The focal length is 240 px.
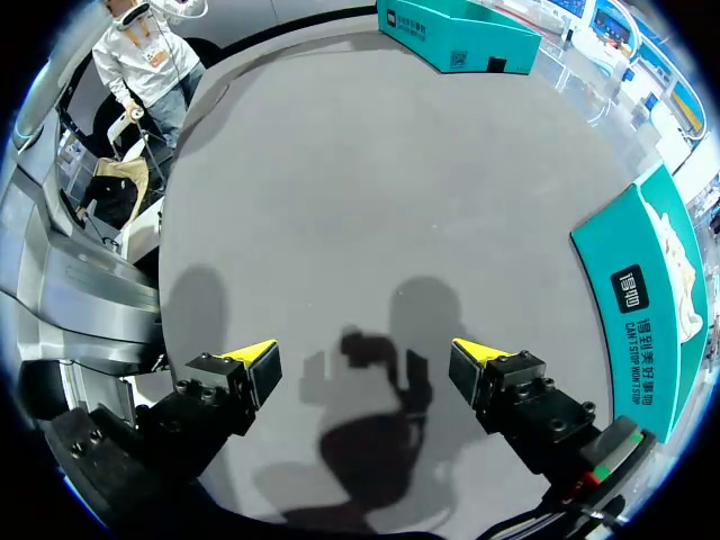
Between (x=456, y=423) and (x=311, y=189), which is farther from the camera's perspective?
(x=311, y=189)

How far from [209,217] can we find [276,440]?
322mm

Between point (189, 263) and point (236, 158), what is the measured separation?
0.192m

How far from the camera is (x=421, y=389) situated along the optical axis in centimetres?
21.5

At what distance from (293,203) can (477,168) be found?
25.6cm

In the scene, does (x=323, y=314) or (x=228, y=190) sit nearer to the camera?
(x=323, y=314)

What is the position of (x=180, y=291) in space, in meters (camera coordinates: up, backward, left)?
(-0.048, -0.273, 0.273)

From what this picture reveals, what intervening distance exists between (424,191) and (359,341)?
0.193m

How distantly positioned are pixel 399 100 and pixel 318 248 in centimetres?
29.4

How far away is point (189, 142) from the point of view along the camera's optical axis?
381mm

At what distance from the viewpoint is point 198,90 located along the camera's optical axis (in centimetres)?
48.3

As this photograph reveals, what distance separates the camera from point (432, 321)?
23.7 cm

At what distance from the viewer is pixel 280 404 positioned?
220 millimetres

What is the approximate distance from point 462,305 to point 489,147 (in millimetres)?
242

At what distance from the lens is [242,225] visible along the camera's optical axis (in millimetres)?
294

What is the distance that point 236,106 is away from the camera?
398 mm

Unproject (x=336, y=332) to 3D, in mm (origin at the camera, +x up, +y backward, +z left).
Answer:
(-77, -242, 30)

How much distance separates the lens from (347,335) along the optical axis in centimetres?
24.0

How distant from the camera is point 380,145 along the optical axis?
31.3 cm

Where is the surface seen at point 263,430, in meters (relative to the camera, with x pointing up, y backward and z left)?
(-0.202, -0.209, 0.120)

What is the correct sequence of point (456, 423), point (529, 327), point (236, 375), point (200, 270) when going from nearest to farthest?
point (236, 375) → point (456, 423) → point (529, 327) → point (200, 270)

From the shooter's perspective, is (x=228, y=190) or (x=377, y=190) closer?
(x=377, y=190)

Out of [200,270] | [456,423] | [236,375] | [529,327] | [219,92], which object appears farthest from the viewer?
[219,92]
